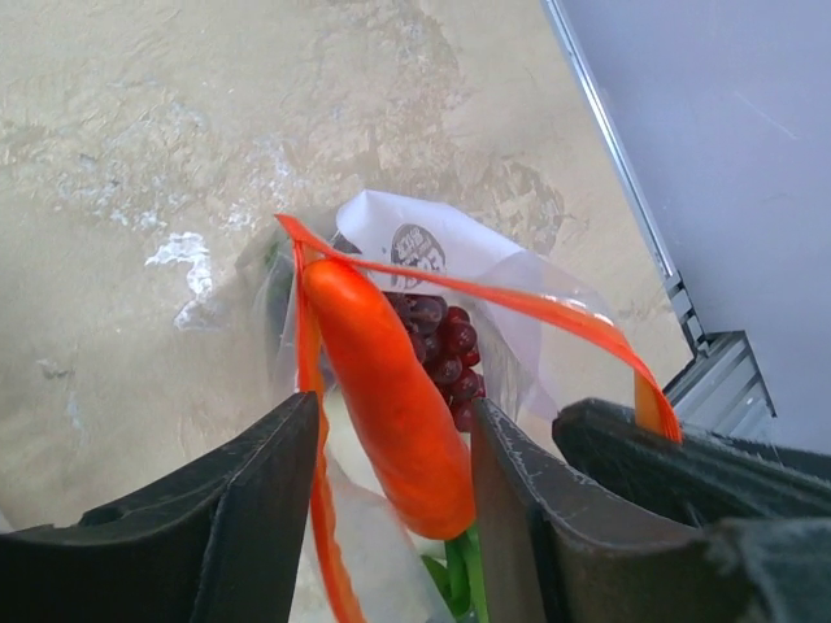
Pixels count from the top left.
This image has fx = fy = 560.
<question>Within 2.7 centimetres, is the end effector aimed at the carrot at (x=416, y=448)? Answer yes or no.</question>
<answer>no</answer>
